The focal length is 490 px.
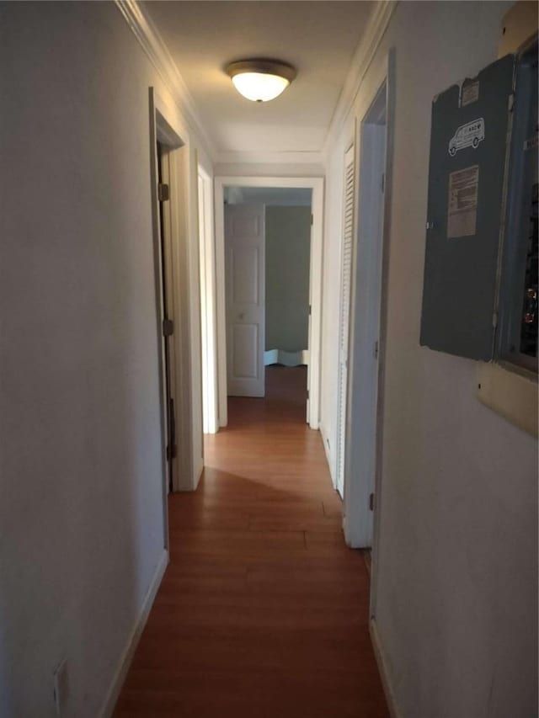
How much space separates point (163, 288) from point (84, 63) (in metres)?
1.62

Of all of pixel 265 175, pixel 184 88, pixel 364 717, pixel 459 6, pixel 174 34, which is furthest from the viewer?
pixel 265 175

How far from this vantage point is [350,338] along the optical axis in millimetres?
2420

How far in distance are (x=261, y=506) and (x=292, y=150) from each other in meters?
2.76

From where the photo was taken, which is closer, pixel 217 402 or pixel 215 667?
pixel 215 667

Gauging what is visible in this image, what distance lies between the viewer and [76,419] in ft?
4.36

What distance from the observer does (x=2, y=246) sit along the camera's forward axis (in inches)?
38.4

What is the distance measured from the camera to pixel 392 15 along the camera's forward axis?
1.59 metres

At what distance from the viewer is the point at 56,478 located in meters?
1.21

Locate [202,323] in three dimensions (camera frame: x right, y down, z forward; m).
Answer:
(-0.55, -0.29, 4.04)

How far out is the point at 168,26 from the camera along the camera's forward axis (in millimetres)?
1880

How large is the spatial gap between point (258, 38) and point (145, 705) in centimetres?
250

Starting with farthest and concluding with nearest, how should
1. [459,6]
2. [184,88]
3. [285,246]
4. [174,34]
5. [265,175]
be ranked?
[285,246] → [265,175] → [184,88] → [174,34] → [459,6]

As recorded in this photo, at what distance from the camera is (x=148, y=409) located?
2.10 meters

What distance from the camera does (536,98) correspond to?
750 mm

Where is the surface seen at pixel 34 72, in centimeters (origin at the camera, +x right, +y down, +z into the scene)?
(-52, -63, 109)

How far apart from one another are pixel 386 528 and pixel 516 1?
4.91 ft

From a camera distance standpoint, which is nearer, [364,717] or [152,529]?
[364,717]

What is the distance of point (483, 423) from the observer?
2.98 feet

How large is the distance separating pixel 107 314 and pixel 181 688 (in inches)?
52.0

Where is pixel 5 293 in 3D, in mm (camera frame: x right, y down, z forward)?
(-531, -132, 989)

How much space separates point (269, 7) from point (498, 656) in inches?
78.5

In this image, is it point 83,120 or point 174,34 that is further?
point 174,34
